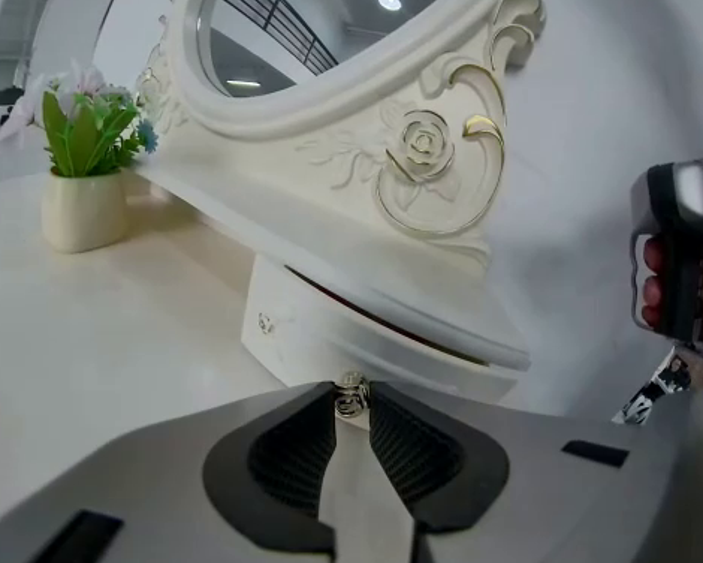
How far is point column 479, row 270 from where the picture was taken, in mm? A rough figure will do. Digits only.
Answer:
223
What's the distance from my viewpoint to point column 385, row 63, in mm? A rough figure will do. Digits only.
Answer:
160
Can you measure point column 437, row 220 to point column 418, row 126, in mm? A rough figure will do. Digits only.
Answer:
93
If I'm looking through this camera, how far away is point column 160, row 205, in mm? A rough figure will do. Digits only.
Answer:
286
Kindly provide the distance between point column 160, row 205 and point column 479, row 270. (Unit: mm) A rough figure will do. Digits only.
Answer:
458
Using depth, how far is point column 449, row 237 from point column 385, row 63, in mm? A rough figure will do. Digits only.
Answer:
185
